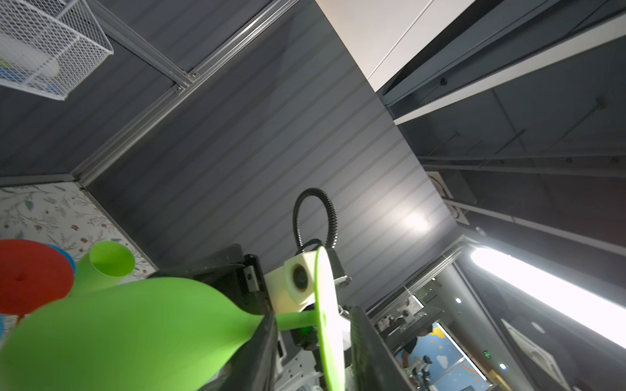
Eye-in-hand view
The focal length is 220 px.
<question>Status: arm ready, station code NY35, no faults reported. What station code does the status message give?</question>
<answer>The station code is NY35.</answer>
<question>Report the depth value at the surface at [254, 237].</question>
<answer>79.5 centimetres</answer>
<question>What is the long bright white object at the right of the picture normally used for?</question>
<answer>It is normally used to light up a room.</answer>
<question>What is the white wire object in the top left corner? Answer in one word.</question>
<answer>Basket</answer>
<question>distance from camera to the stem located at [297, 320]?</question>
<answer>11.4 centimetres</answer>
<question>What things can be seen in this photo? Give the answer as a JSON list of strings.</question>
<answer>["green plastic wine glass", "red round object", "green cup", "white wire basket", "robot arm with black cable", "black gripper fingers", "tube light", "grey wall panels", "patterned surface"]</answer>
